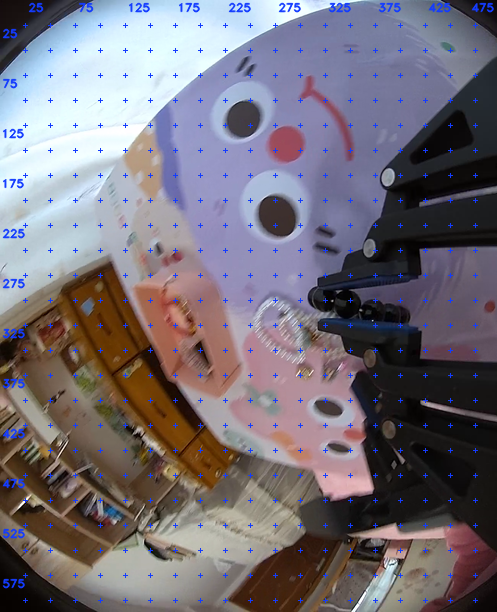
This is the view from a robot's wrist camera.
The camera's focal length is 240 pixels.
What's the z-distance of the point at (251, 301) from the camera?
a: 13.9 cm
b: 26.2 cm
b
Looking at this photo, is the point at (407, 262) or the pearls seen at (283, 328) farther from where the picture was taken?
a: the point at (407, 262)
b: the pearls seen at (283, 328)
b
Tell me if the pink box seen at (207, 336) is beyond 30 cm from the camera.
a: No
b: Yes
a
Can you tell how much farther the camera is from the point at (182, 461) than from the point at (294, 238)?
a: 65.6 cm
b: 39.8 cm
a
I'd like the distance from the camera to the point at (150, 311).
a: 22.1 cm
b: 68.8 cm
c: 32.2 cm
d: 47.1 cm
c
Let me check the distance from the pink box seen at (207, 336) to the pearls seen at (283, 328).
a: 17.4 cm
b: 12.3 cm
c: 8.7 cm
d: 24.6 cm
c
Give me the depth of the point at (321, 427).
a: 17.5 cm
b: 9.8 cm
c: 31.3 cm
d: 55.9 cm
c
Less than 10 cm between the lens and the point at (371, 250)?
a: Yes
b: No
a
